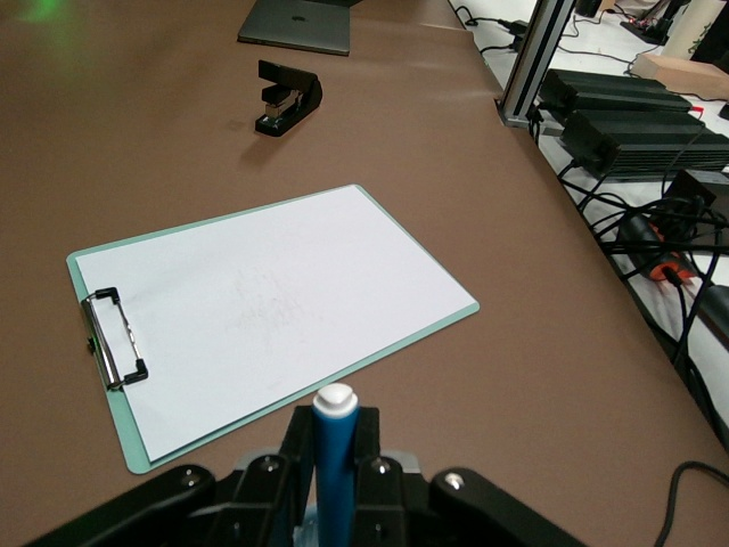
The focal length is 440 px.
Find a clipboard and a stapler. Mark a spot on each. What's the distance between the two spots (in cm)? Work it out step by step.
Clipboard: pixel (223, 318), depth ≈ 36.2 cm
Stapler: pixel (292, 97), depth ≈ 61.1 cm
Offset across the image ≈ 28.3 cm
Depth offset = 61.1 - 36.2 = 24.9 cm
Distance = √(offset across the image² + depth offset²) = √(28.3² + 24.9²) = 37.7 cm
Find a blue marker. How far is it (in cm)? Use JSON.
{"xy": [335, 407], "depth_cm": 14.3}
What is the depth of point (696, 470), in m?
0.332
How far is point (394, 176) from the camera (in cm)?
56.7
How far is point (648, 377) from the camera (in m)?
0.391
